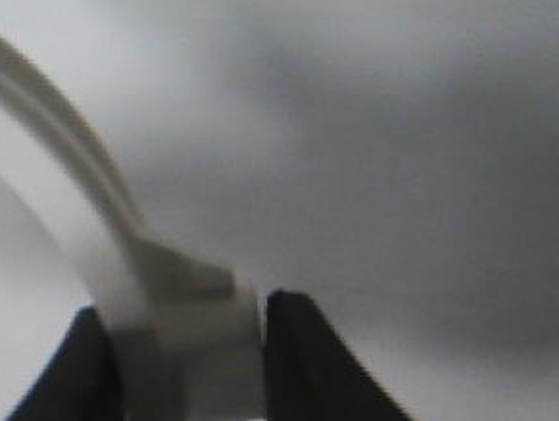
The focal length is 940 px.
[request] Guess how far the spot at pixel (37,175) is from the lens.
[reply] 3.9 inches.
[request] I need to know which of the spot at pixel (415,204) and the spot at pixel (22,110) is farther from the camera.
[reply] The spot at pixel (415,204).
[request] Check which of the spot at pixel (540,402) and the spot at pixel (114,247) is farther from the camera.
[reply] The spot at pixel (540,402).
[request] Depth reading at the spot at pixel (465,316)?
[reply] 7.6 inches.
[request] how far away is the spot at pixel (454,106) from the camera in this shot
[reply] 7.0 inches.
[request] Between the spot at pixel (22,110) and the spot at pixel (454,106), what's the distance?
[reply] 3.8 inches.
